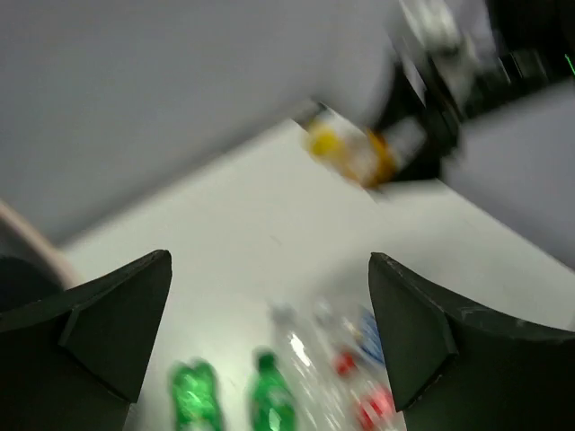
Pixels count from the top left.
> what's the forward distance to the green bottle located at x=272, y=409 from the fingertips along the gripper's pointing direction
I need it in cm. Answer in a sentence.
Measured along the approach axis, the fingertips are short of the green bottle located at x=272, y=409 by 0.9 centimetres.
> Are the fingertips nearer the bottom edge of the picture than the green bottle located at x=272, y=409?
No.
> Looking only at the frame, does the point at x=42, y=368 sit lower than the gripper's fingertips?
Yes.
